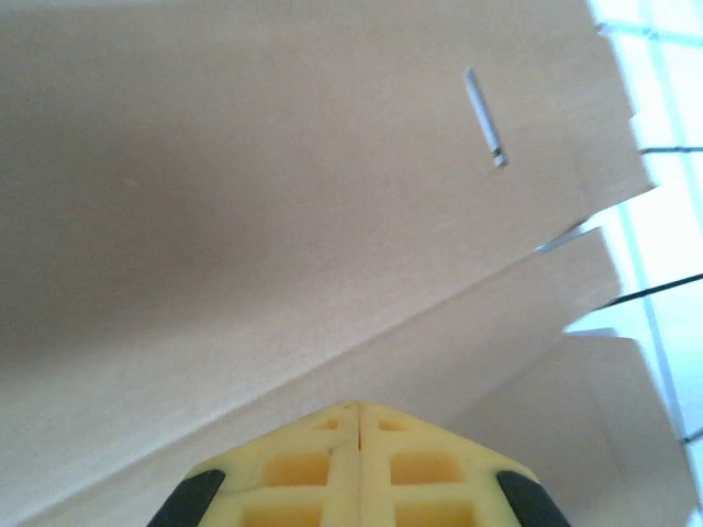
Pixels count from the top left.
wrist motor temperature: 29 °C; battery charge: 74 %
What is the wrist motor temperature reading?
The wrist motor temperature is 29 °C.
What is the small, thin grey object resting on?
It is resting on the brown cardboard.
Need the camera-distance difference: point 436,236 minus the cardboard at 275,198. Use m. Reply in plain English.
0.035 metres more distance.
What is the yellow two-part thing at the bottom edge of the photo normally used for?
It is normally used for gripping and picking up objects.
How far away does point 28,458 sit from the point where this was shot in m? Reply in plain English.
It's roughly 0.135 metres from the lens.
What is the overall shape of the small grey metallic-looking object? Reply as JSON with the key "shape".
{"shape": "long and thin, like a rod"}
